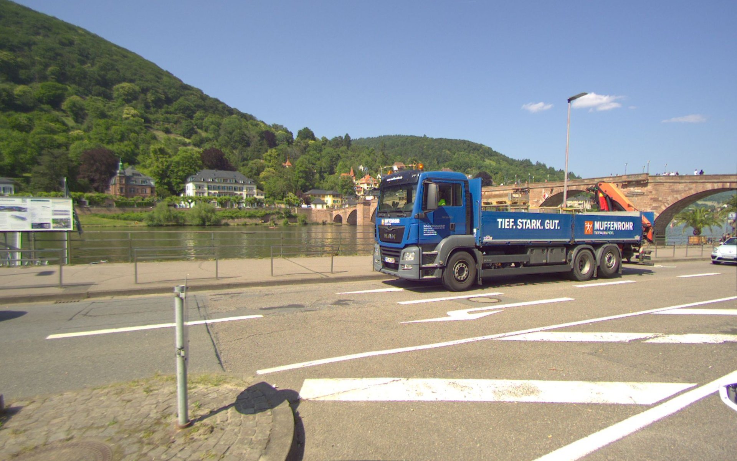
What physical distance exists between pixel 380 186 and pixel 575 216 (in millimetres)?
6277

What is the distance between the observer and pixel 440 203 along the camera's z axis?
31.9ft

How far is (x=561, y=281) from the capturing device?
10.8 metres

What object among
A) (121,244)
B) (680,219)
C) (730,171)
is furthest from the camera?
(730,171)

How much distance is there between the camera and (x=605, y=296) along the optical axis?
8452 mm

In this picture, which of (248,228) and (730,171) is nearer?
(248,228)

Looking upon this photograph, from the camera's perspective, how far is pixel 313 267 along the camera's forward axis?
494 inches

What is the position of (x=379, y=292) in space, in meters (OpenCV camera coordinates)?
(0.18, 1.37, 9.14)

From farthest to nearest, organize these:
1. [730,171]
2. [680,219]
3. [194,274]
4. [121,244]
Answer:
1. [730,171]
2. [680,219]
3. [121,244]
4. [194,274]

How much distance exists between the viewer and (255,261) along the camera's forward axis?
44.7 ft

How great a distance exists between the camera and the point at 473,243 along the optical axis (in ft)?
33.3

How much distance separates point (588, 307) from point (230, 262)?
10882 mm

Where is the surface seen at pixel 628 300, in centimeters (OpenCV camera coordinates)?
(553, 138, 812)

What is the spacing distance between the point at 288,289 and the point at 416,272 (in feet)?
10.6

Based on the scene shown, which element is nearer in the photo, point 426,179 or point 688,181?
point 426,179

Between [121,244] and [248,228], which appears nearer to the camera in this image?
[121,244]

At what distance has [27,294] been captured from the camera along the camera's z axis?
321 inches

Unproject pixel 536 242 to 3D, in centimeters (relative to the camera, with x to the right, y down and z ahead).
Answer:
(494, 25, 1132)

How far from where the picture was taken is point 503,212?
10497 millimetres

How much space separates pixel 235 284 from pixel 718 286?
41.8ft

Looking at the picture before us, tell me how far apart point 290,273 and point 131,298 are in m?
4.07

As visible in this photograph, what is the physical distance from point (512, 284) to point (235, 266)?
8.51 m

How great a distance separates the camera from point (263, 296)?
27.5 feet
